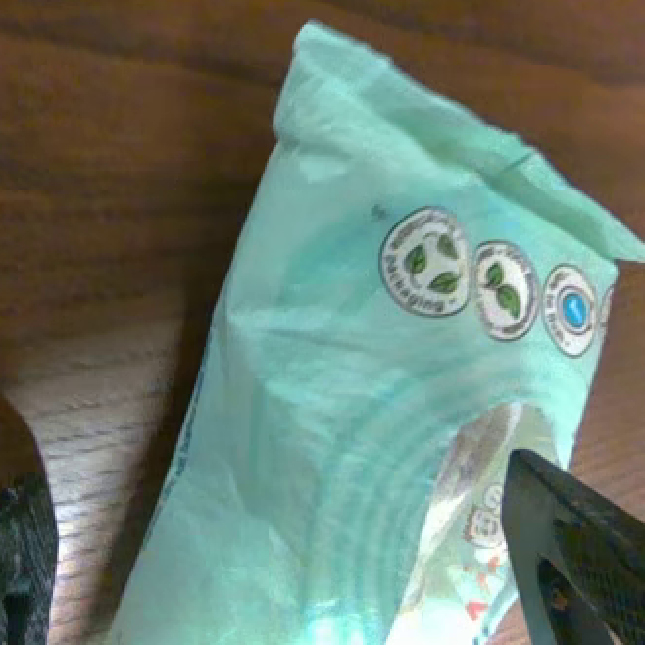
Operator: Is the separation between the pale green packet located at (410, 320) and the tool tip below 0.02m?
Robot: no
